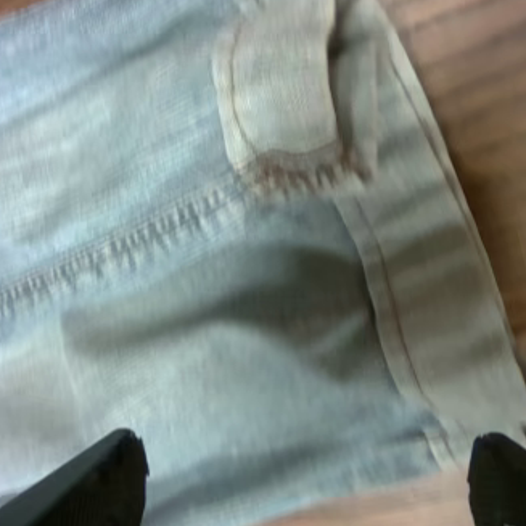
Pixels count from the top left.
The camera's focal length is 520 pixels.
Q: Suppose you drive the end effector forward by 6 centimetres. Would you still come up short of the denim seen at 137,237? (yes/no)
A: Yes
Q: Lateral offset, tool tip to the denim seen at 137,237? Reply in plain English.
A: Approximately 6.2 centimetres left.
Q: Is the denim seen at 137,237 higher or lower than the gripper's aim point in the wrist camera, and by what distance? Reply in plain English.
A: 0.3 centimetres up.
